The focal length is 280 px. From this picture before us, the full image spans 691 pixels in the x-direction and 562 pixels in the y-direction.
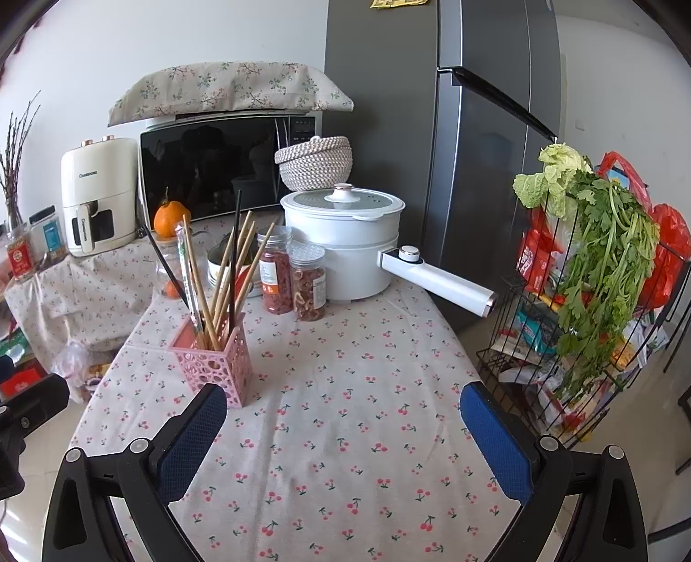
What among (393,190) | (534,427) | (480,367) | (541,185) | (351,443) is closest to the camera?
(351,443)

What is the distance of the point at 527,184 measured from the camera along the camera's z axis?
0.324 meters

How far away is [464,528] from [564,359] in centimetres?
30.2

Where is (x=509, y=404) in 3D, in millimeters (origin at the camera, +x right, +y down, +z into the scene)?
(325, 236, 444)

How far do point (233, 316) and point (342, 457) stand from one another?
0.652ft

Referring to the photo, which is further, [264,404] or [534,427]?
[534,427]

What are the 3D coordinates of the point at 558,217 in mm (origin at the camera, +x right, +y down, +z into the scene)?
(285, -93, 291)

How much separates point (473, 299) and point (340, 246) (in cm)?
22.6

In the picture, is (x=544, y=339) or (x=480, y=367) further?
(x=480, y=367)

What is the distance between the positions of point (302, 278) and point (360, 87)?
67.3 centimetres

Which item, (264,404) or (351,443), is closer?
(351,443)

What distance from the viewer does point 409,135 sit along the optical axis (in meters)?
0.635

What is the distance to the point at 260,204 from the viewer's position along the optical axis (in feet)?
2.261

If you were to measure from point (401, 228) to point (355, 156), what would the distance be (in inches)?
11.40

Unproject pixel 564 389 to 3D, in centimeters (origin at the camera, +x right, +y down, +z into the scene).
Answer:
(29.6, 13.8, 27.0)

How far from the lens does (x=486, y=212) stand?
70.8 centimetres

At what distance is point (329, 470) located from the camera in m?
0.242

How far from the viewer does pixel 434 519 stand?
0.184 meters

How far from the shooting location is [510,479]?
0.189 feet

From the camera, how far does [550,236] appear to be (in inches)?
13.97

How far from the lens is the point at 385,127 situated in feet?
2.267

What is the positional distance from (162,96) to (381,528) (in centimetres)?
78.5

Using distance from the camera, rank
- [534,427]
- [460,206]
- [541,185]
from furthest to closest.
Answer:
1. [460,206]
2. [534,427]
3. [541,185]
